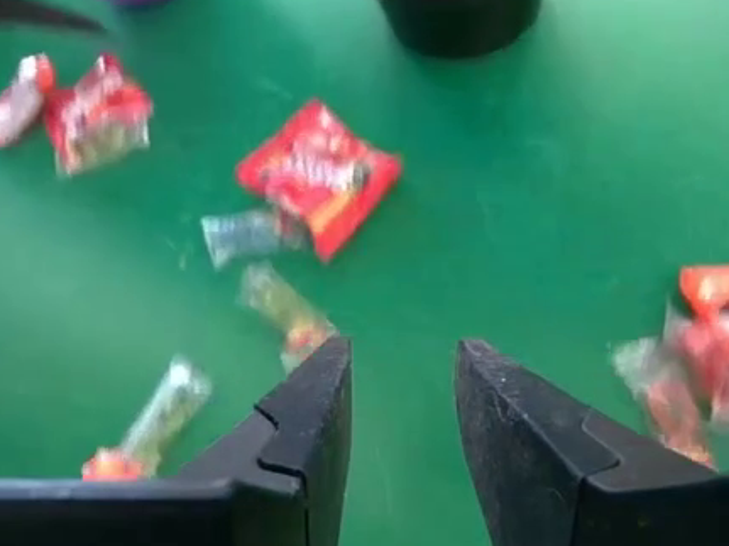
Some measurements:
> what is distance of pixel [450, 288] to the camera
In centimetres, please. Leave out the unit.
33.4
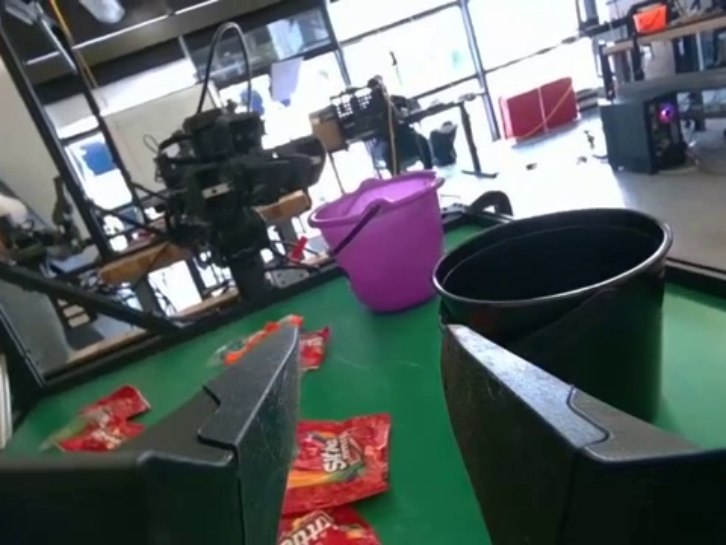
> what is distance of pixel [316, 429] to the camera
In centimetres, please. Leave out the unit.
39.9
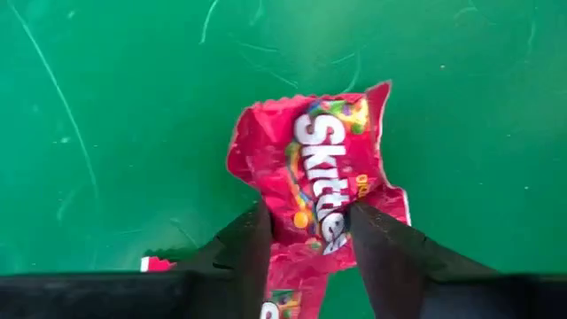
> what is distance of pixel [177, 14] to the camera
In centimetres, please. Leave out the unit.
8.4
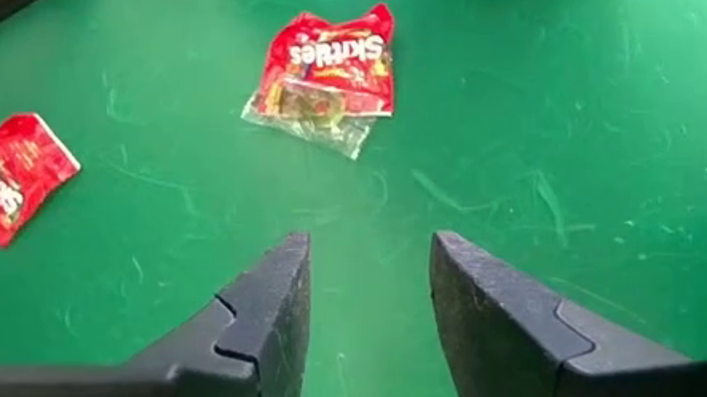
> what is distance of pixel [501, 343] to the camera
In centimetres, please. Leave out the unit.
7.5
